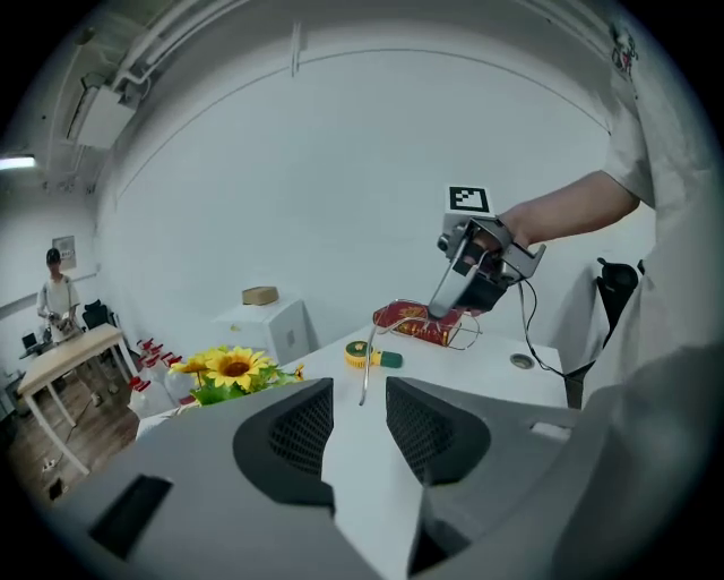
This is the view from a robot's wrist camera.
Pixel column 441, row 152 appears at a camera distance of 60.9 centimeters.
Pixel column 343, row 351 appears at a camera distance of 48.0 centimeters.
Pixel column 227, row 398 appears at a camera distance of 17.0 centimeters.
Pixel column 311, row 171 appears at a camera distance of 67.9 centimeters.
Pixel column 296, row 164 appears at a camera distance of 67.4 centimeters.
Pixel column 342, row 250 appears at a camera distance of 75.8 centimeters.
